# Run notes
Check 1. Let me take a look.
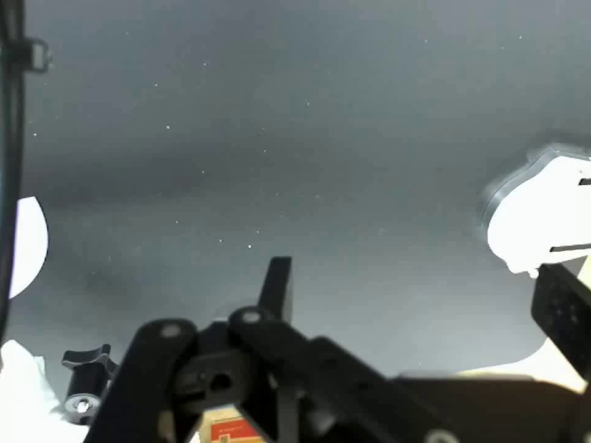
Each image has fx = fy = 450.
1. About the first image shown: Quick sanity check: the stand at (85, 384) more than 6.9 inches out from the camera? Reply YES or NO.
YES.
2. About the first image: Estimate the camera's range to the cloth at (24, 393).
Close to 14.0 inches.
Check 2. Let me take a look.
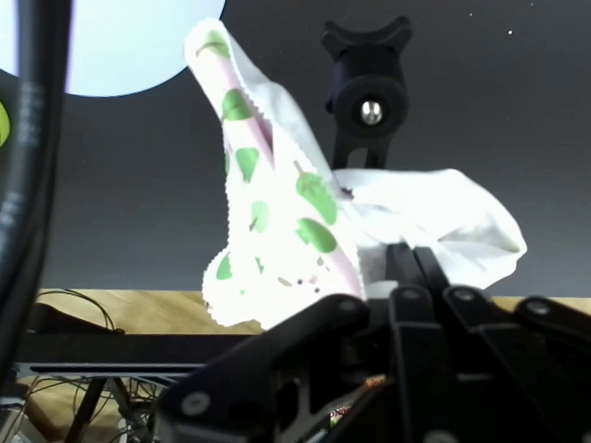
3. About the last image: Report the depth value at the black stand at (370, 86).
The depth is 5.6 inches.
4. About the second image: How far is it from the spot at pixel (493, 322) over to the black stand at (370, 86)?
Looks like 3.1 inches.
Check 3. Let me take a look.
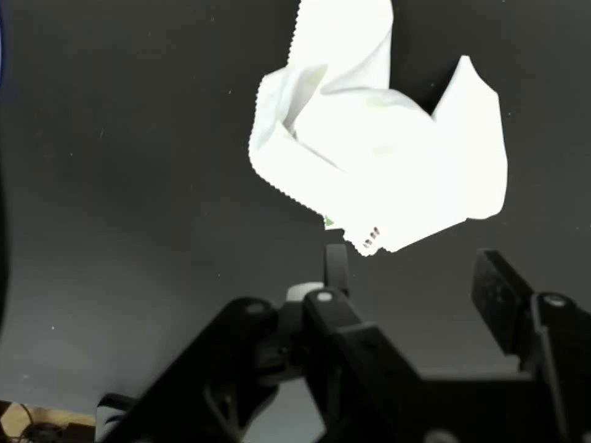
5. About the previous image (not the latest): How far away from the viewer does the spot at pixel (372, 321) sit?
The depth is 4.8 inches.
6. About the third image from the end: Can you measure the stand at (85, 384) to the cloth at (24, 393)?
Just about 2.4 inches.
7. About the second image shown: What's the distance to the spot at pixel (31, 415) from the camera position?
Approximately 93.9 inches.
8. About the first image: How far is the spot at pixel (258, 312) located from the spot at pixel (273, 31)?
Somewhere around 14.7 inches.
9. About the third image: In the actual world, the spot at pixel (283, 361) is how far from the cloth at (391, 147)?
Looks like 5.5 inches.
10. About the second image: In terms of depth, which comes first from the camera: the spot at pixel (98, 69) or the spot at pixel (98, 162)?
The spot at pixel (98, 69), it seems.
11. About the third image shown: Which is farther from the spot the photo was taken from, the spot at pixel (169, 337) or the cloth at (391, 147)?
That's the spot at pixel (169, 337).
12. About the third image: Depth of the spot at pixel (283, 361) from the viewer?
4.6 inches from the camera.
